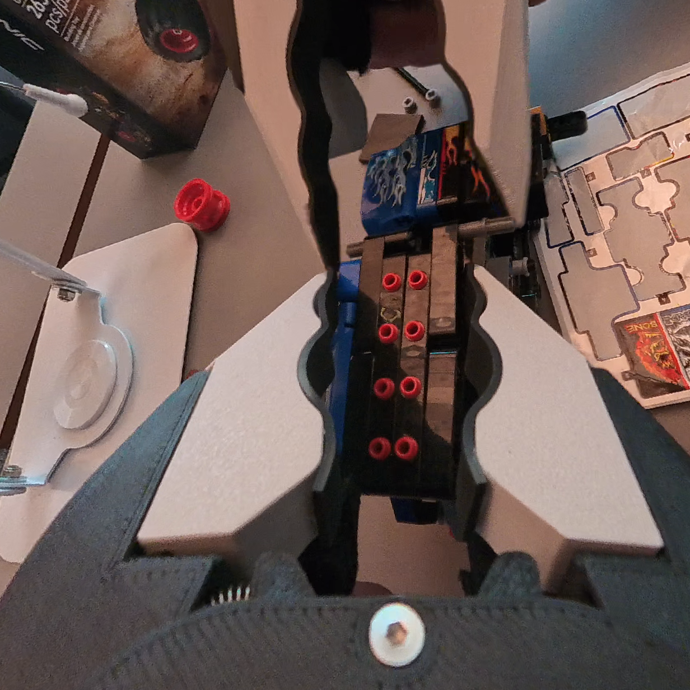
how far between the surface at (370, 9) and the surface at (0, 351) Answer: 42.9 centimeters.
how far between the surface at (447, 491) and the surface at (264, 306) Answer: 19.6 centimeters.
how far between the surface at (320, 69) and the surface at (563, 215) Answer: 12.1 centimeters.
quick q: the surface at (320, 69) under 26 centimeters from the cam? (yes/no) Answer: Yes.
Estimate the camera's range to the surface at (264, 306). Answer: 28.0 centimeters.
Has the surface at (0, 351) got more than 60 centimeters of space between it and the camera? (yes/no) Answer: No.
